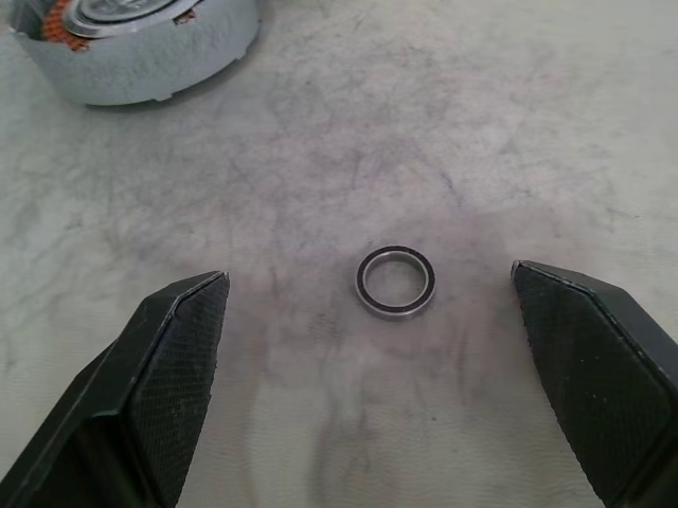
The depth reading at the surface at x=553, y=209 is 0.122 meters.
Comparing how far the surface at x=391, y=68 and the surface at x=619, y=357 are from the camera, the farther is the surface at x=391, y=68.
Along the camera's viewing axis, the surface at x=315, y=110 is 0.154 meters out.
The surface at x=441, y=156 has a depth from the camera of 0.137 meters.
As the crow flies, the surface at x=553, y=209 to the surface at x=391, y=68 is 0.084 meters.
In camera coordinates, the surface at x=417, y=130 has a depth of 0.144 meters.
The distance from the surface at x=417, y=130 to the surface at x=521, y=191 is 0.041 meters.
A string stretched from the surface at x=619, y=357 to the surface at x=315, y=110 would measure 0.124 meters.
